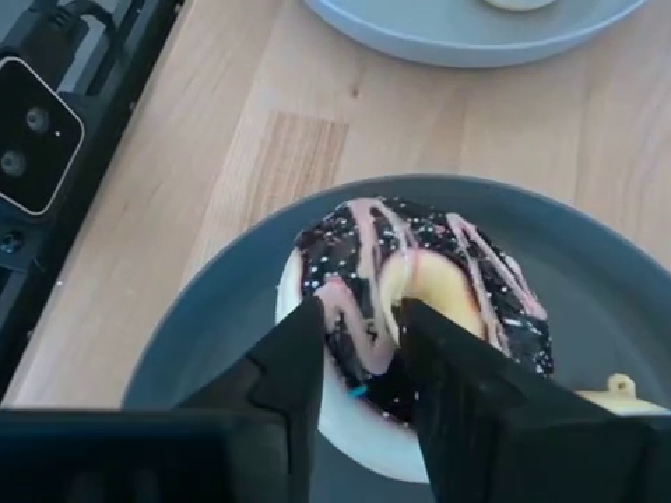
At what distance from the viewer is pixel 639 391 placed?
0.148 m

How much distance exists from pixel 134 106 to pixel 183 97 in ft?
0.070

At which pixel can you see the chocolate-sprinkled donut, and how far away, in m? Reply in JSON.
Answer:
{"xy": [435, 246], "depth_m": 0.121}

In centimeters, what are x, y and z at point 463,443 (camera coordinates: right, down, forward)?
(2.1, 3.1, 7.4)

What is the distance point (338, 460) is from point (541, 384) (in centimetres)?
9.6

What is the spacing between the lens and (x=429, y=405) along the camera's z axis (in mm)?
88

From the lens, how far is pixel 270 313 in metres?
0.158

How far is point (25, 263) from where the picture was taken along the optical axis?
6.44 inches

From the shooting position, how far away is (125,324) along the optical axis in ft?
0.534

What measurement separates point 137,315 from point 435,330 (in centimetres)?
11.9

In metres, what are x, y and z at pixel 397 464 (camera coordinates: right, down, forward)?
(0.014, 0.050, 0.107)

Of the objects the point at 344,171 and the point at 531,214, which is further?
the point at 344,171

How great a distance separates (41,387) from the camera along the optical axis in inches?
6.14

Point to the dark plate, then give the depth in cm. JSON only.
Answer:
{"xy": [197, 336], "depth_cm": 15.0}

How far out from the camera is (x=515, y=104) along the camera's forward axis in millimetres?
190

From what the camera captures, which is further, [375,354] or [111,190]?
[111,190]

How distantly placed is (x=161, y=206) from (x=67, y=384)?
0.238 ft

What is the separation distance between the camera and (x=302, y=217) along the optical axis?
5.90 inches

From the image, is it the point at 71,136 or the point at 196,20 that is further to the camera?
the point at 196,20
